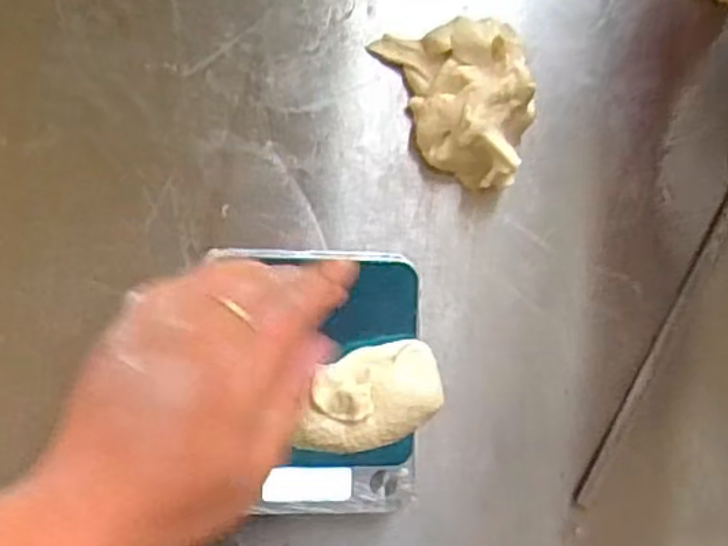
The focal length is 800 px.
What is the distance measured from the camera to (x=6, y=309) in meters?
0.404

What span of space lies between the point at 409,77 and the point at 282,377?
198mm

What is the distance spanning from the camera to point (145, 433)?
0.858ft

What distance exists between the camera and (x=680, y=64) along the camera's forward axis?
0.466 m

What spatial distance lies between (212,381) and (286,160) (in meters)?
0.173

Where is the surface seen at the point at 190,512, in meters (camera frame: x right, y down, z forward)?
(-0.057, 0.078, 0.264)

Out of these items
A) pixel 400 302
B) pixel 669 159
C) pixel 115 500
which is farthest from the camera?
pixel 669 159

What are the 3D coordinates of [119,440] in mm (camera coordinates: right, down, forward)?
(-80, 55, 263)

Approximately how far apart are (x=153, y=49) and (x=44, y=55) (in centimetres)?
5.4

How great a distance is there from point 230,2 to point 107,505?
10.20 inches

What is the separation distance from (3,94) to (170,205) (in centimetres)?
9.7

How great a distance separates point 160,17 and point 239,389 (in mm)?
222

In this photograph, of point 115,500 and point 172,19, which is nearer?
point 115,500

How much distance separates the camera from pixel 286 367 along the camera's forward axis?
29.1cm

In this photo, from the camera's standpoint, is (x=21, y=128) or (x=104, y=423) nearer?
(x=104, y=423)

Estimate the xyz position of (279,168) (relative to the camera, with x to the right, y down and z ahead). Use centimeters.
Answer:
(-4.3, -5.3, 41.0)

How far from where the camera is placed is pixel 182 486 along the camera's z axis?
0.855 feet

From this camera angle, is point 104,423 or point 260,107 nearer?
point 104,423

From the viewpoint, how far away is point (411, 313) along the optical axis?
37.8cm

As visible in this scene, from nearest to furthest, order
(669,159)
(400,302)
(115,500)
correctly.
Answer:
(115,500) → (400,302) → (669,159)

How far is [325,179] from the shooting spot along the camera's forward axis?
1.387ft

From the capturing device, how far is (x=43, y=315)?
40.4 cm

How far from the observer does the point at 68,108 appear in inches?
15.80
